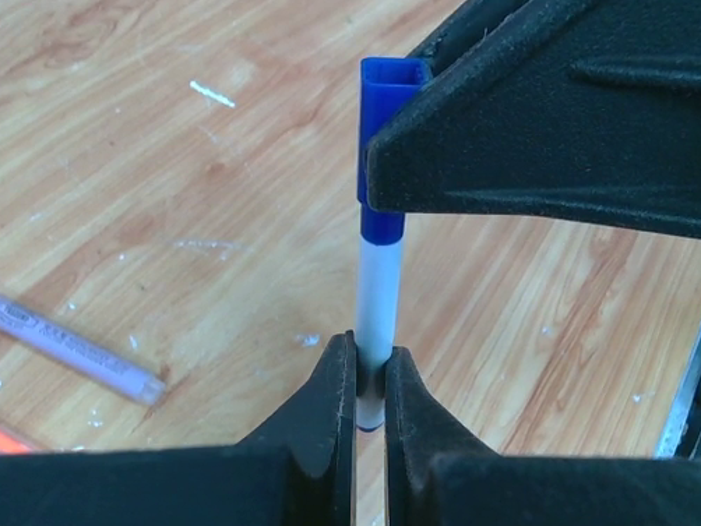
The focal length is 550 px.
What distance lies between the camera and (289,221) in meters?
0.273

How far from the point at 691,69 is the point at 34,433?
9.13 inches

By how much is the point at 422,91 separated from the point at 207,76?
0.242 meters

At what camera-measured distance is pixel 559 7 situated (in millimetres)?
74

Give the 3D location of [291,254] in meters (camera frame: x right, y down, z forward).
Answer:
(-0.028, -0.004, 0.265)

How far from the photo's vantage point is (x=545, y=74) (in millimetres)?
80

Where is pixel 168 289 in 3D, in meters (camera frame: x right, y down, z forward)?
(-0.080, 0.012, 0.244)

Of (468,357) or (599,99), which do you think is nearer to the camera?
(599,99)

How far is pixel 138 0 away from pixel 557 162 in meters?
0.301

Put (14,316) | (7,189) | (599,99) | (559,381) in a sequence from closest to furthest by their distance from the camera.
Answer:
(599,99) → (14,316) → (7,189) → (559,381)

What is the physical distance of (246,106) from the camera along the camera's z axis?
0.978 ft

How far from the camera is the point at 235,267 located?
255 mm

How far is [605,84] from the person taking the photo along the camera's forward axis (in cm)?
8.0

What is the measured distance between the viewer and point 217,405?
0.226 metres

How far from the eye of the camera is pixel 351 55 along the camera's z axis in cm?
33.4

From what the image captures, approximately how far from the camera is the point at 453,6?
37.8 cm

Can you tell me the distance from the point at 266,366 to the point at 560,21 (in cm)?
19.2

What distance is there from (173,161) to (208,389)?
0.115m

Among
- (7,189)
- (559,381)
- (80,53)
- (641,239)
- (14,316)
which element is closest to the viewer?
(14,316)

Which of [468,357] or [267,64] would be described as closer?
[468,357]

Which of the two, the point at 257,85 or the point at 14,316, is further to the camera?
the point at 257,85

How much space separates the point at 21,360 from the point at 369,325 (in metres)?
0.165

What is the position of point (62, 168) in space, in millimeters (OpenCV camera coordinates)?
(-133, -44, 258)
